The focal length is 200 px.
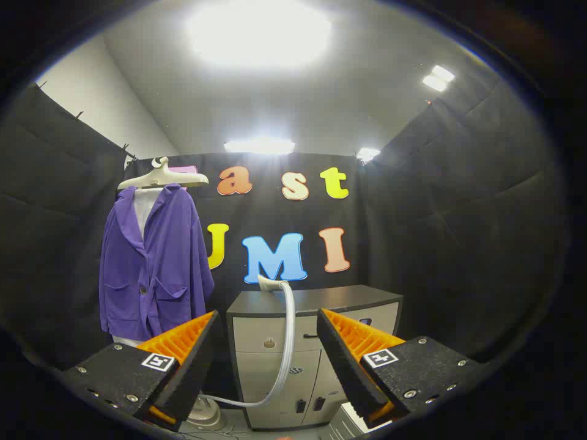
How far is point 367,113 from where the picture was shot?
2.312 meters

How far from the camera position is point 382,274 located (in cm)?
100.2

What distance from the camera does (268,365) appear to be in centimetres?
42.5

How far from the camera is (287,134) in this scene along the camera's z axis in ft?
9.490

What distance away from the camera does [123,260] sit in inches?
17.57

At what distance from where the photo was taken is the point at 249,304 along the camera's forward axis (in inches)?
21.14

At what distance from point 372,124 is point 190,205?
298.7 cm

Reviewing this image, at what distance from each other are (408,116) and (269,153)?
2.427 meters

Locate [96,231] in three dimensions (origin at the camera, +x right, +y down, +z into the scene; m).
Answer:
(-1.170, 0.067, 0.759)

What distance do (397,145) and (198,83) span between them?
2.230m

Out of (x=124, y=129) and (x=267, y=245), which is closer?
(x=267, y=245)

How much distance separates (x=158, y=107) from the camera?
1.818m

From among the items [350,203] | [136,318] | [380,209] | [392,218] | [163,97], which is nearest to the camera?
[136,318]

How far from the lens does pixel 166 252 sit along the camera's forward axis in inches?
19.36

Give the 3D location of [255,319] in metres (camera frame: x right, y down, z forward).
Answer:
(-0.091, 0.295, 0.453)

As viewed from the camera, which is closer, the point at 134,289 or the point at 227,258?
the point at 134,289

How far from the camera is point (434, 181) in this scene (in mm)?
765

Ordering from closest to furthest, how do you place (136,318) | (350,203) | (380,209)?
(136,318)
(380,209)
(350,203)

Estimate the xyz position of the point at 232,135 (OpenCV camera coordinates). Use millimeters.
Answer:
(-936, -1563, 2844)

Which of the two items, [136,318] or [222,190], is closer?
[136,318]

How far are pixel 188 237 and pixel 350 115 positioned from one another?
9.261 ft

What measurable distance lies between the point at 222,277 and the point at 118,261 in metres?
0.623

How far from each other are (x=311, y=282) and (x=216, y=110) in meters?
2.641
